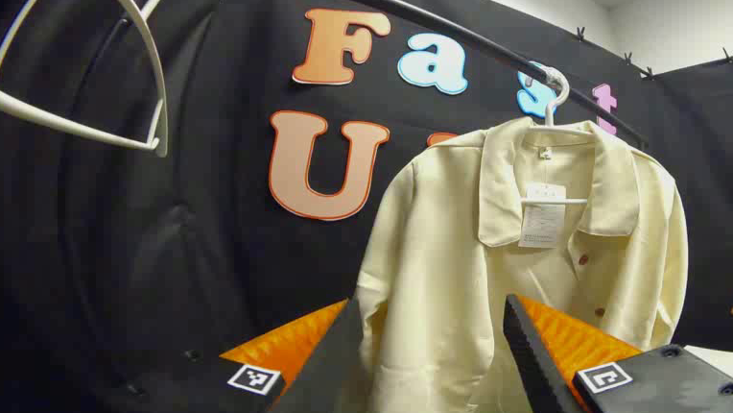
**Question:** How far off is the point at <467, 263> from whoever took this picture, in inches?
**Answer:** 12.6 inches.

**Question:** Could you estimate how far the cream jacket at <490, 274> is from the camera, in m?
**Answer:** 0.338 meters.

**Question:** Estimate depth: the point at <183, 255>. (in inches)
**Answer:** 29.4 inches.

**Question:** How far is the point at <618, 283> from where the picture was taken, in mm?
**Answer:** 259 millimeters.

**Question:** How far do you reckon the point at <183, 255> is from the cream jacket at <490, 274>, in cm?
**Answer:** 78.1 centimeters.

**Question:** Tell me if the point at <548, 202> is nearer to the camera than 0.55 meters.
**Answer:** Yes.

